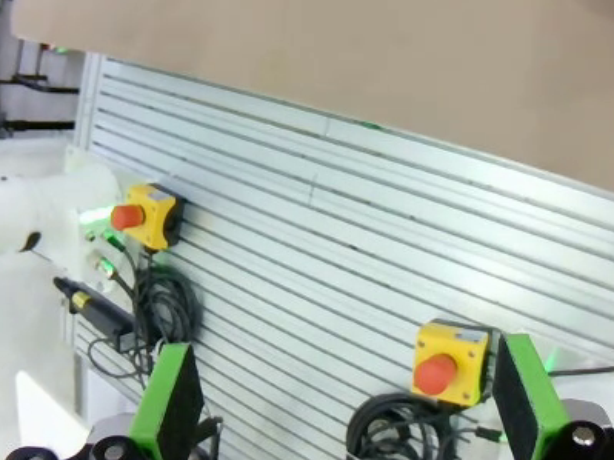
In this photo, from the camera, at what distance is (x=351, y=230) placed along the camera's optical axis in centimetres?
68.9

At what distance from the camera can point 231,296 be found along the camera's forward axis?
0.82 m

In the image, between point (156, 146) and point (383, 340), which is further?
point (156, 146)

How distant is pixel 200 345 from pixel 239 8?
20.69 inches

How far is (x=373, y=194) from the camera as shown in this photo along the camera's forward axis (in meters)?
0.67

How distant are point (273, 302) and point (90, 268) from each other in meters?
0.34

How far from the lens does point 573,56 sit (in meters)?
0.40

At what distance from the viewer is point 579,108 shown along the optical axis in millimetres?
401

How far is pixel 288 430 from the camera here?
2.612 feet

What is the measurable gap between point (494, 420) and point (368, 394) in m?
0.18

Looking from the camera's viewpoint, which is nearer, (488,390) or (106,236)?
(488,390)

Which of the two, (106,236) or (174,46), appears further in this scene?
(106,236)

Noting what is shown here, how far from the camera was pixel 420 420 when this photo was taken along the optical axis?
0.64m

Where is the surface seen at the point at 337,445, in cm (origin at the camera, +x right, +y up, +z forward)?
(4.0, -30.4, 75.1)

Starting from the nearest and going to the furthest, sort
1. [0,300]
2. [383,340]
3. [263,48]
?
[263,48] < [383,340] < [0,300]

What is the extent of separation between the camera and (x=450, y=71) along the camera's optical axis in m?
0.45

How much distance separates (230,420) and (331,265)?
0.34 metres

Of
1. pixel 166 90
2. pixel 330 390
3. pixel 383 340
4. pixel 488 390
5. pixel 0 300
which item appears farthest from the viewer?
pixel 0 300

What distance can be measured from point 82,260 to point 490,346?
25.55 inches

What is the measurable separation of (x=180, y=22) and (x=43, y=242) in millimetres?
424

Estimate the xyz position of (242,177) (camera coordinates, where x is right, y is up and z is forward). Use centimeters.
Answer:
(-9.0, 7.2, 77.1)

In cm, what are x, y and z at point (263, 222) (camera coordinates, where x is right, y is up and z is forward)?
(-5.9, 1.0, 76.2)

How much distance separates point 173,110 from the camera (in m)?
0.83
